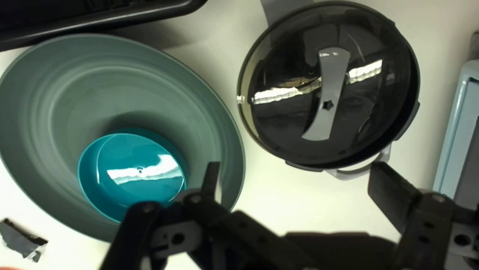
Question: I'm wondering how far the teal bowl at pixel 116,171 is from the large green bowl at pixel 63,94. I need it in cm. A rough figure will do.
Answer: 10

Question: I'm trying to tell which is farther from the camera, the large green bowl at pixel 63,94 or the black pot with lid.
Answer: large green bowl

